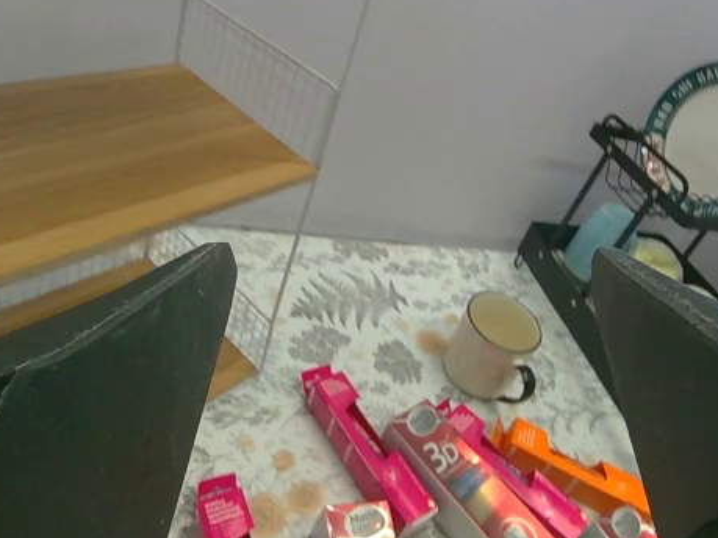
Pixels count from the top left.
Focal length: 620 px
- How far do the arm's fingertips sit from the magenta-pink carton at (382, 473)? No need to be exact.
- 18 inches in a straight line.
